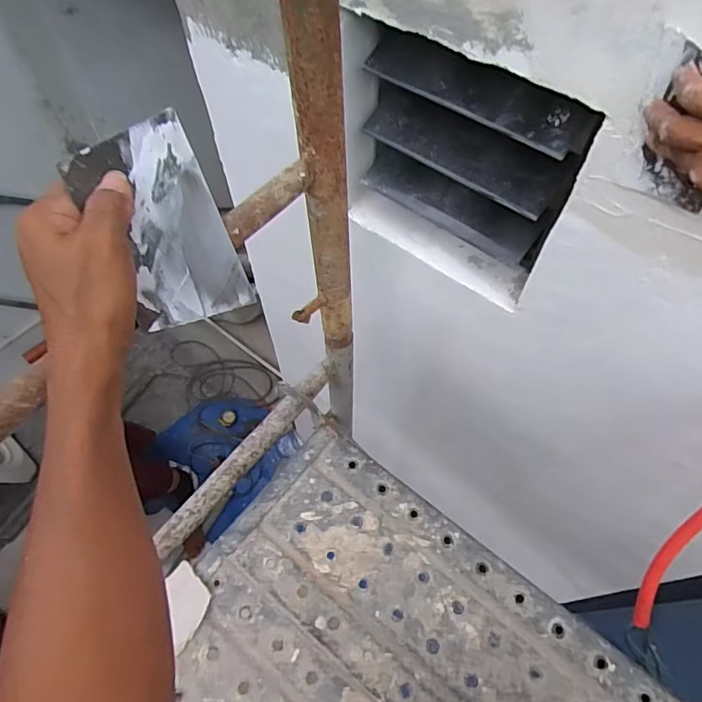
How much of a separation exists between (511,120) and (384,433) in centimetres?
106.8

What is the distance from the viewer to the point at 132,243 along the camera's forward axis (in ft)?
1.10

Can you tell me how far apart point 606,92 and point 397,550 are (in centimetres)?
54.8

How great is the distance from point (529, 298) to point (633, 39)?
1.211 ft

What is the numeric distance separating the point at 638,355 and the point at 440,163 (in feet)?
1.28

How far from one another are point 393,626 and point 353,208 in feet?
2.21

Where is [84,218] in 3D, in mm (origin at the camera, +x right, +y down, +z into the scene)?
(-162, -80, 302)

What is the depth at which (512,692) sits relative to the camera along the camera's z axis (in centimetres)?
54.2

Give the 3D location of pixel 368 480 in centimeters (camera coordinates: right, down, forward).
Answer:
(2.4, 17.3, 66.2)

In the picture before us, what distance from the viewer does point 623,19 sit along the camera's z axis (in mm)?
421

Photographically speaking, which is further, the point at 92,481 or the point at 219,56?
the point at 219,56

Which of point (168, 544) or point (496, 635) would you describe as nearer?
point (496, 635)

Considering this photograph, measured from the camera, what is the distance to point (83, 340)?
0.29 m

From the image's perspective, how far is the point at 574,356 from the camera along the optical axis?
816 millimetres

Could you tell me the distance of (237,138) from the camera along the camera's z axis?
3.396ft

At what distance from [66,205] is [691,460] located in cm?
88.7

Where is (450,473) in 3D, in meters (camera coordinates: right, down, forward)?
(0.307, 0.376, 1.527)

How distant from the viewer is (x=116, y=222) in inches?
12.02

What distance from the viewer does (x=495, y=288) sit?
0.82 m

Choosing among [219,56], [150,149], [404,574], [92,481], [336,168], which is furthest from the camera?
[219,56]

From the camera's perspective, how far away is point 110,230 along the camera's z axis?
0.971 ft

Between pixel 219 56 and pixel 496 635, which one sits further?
pixel 219 56

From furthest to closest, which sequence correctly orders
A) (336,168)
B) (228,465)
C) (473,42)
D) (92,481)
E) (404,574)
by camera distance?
(228,465) > (404,574) > (473,42) > (336,168) > (92,481)
